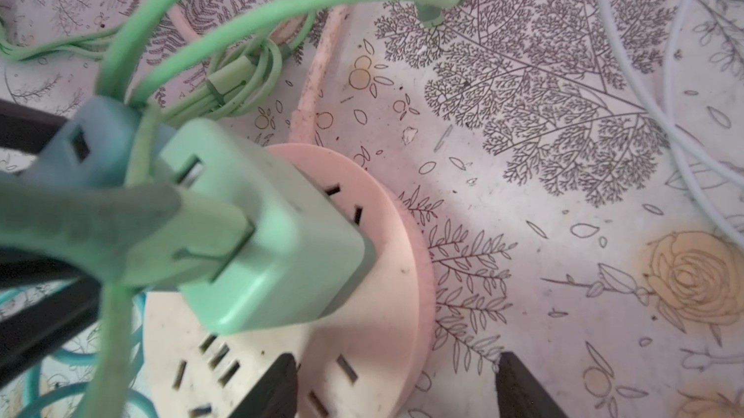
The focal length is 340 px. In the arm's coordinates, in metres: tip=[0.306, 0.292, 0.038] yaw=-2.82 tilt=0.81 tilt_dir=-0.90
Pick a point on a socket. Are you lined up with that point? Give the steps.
Socket: pixel (362, 351)
Going straight down, the gripper lands at: (394, 373)
Offset right in the picture ≈ -0.010 m
Offset up in the picture ≈ 0.005 m
Picture right, in the arm's axes = (cos(yaw), sin(yaw)) = (cos(-2.82), sin(-2.82)) = (-0.949, -0.316)
Picture up, in the arm's axes = (-sin(yaw), cos(yaw)) = (0.316, -0.949)
Move = offset right * picture right + offset up * picture up = -0.010 * (-0.949, -0.316) + 0.005 * (0.316, -0.949) = (0.011, -0.002) m
New position = tip + move = (0.306, 0.292) + (0.011, -0.002) = (0.317, 0.290) m
Distance to move = sqrt(0.011^2 + (-0.002)^2) = 0.011 m
Lined up (within 0.02 m)? 0.011 < 0.02, so yes
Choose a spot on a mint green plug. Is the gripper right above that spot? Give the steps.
Mint green plug: pixel (302, 261)
Going straight down, the gripper lands at: (394, 373)
Offset right in the picture ≈ -0.005 m
Offset up in the picture ≈ 0.027 m
Picture right, in the arm's axes = (cos(yaw), sin(yaw)) = (cos(-2.82), sin(-2.82)) = (-0.949, -0.316)
Picture up, in the arm's axes = (-sin(yaw), cos(yaw)) = (0.316, -0.949)
Move = offset right * picture right + offset up * picture up = -0.005 * (-0.949, -0.316) + 0.027 * (0.316, -0.949) = (0.013, -0.024) m
New position = tip + move = (0.306, 0.292) + (0.013, -0.024) = (0.319, 0.268) m
Distance to move = sqrt(0.013^2 + (-0.024)^2) = 0.027 m
Lined up (within 0.02 m)? 0.027 >= 0.02, so no
